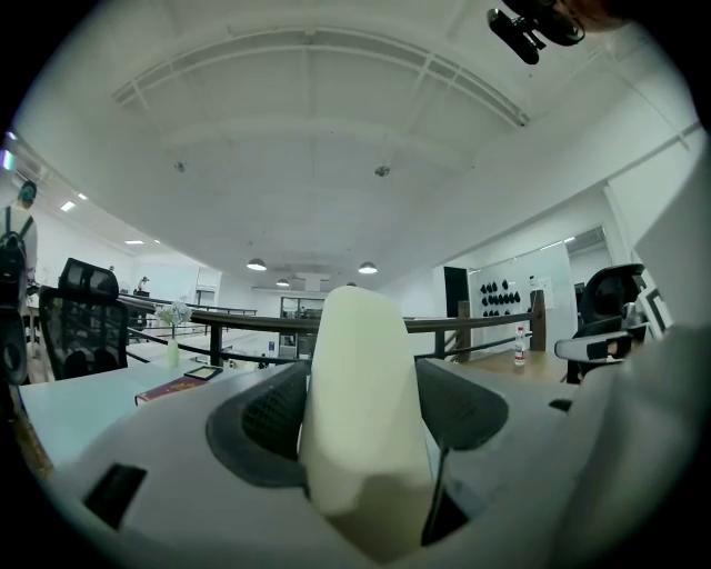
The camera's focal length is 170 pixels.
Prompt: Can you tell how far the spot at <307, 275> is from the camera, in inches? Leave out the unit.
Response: 242.1

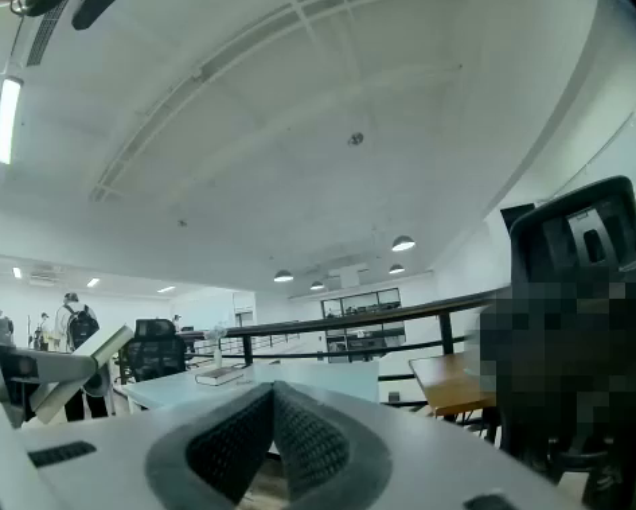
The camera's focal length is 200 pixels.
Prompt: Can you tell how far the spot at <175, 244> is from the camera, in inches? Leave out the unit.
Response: 129.0

